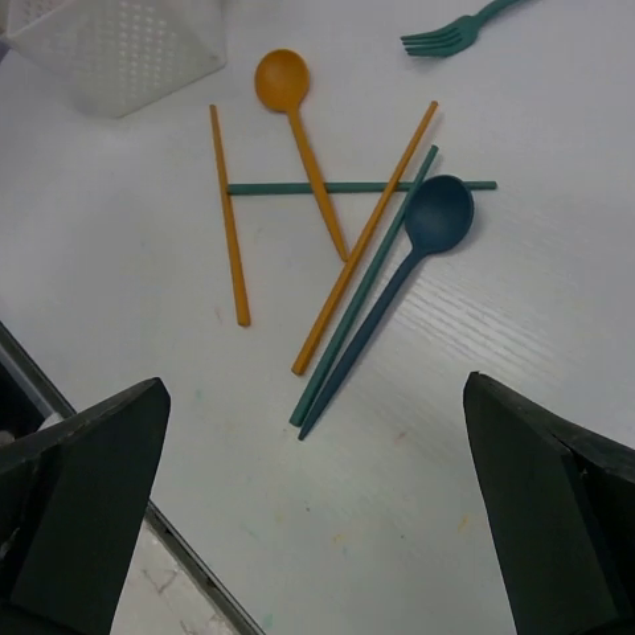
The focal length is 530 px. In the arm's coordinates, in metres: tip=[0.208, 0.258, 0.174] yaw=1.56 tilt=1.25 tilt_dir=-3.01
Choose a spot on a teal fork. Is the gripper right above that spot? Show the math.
Teal fork: pixel (450, 35)
Spot straight below the gripper: (437, 443)
Offset right in the image ≈ 0.033 m
Offset up in the image ≈ 0.253 m
Image right, in the arm's axes = (cos(yaw), sin(yaw)) = (cos(1.56), sin(1.56)) = (0.011, 1.000)
Image up, in the arm's axes = (-sin(yaw), cos(yaw)) = (-1.000, 0.011)
Move = offset right · image right + offset up · image up = 0.033 · (0.011, 1.000) + 0.253 · (-1.000, 0.011) = (-0.253, 0.036) m
Target = tip + move = (0.208, 0.258) + (-0.253, 0.036) = (-0.045, 0.294) m
Distance to move = √((-0.253)² + 0.036²) = 0.256 m
Lined up (within 0.02 m)? 0.256 ≥ 0.02, so no
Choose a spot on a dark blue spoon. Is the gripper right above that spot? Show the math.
Dark blue spoon: pixel (437, 216)
Spot straight below the gripper: (437, 443)
Offset right in the image ≈ 0.014 m
Offset up in the image ≈ 0.125 m
Image right, in the arm's axes = (cos(yaw), sin(yaw)) = (cos(1.56), sin(1.56)) = (0.011, 1.000)
Image up, in the arm's axes = (-sin(yaw), cos(yaw)) = (-1.000, 0.011)
Move = offset right · image right + offset up · image up = 0.014 · (0.011, 1.000) + 0.125 · (-1.000, 0.011) = (-0.125, 0.015) m
Target = tip + move = (0.208, 0.258) + (-0.125, 0.015) = (0.083, 0.273) m
Distance to move = √((-0.125)² + 0.015²) = 0.126 m
Lined up (within 0.02 m)? 0.126 ≥ 0.02, so no
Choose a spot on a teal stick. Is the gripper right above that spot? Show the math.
Teal stick: pixel (351, 311)
Spot straight below the gripper: (437, 443)
Offset right in the image ≈ -0.044 m
Offset up in the image ≈ 0.079 m
Image right, in the arm's axes = (cos(yaw), sin(yaw)) = (cos(1.56), sin(1.56)) = (0.011, 1.000)
Image up, in the arm's axes = (-sin(yaw), cos(yaw)) = (-1.000, 0.011)
Move = offset right · image right + offset up · image up = -0.044 · (0.011, 1.000) + 0.079 · (-1.000, 0.011) = (-0.079, -0.043) m
Target = tip + move = (0.208, 0.258) + (-0.079, -0.043) = (0.129, 0.215) m
Distance to move = √((-0.079)² + (-0.043)²) = 0.090 m
Lined up (within 0.02 m)? 0.090 ≥ 0.02, so no
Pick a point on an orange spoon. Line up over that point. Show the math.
Orange spoon: pixel (285, 82)
Spot straight below the gripper: (437, 443)
Offset right in the image ≈ -0.083 m
Offset up in the image ≈ 0.254 m
Image right, in the arm's axes = (cos(yaw), sin(yaw)) = (cos(1.56), sin(1.56)) = (0.011, 1.000)
Image up, in the arm's axes = (-sin(yaw), cos(yaw)) = (-1.000, 0.011)
Move = offset right · image right + offset up · image up = -0.083 · (0.011, 1.000) + 0.254 · (-1.000, 0.011) = (-0.255, -0.080) m
Target = tip + move = (0.208, 0.258) + (-0.255, -0.080) = (-0.047, 0.178) m
Distance to move = √((-0.255)² + (-0.080)²) = 0.267 m
Lined up already (within 0.02 m)? 0.267 ≥ 0.02, so no
